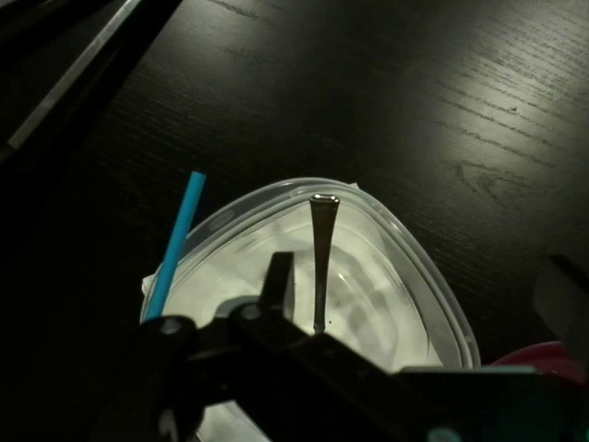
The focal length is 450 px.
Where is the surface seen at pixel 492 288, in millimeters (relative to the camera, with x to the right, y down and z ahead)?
(139, 47, 307)

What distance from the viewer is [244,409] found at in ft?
0.383

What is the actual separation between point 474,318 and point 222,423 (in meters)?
0.187

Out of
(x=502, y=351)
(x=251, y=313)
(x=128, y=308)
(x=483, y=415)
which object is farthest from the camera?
(x=128, y=308)

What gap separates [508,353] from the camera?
0.996 feet

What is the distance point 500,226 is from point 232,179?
193 millimetres

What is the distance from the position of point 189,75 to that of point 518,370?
30.0cm

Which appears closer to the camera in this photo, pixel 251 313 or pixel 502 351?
pixel 251 313

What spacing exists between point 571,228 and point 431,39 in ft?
0.549

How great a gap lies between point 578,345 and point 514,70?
0.813 ft

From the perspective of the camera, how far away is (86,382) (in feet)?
1.076

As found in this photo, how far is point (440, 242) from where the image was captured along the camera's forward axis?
0.312 metres

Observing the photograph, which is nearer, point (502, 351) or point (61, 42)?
point (502, 351)

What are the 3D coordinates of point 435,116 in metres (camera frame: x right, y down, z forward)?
(0.101, -0.075, 0.316)

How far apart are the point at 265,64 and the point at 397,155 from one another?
0.378ft

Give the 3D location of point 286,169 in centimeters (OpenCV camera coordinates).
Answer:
(-0.6, -3.7, 32.3)

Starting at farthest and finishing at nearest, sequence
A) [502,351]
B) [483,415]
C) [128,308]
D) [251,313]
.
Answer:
[128,308]
[502,351]
[251,313]
[483,415]

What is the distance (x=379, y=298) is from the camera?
0.310m

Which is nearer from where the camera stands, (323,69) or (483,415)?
(483,415)

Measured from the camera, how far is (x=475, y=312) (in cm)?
30.7

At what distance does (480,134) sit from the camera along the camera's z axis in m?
0.313

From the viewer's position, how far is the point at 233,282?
31.9 cm

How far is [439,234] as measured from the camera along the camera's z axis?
0.312 m
